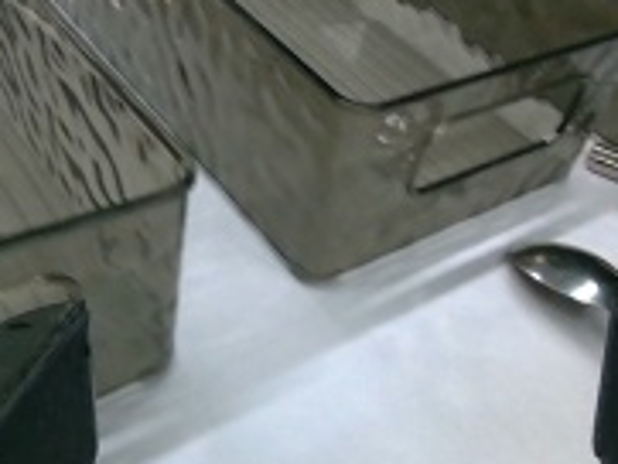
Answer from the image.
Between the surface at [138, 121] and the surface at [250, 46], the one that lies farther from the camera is the surface at [250, 46].
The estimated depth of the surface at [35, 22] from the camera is 23.8 cm.
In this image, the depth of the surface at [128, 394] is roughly 22.0 cm.
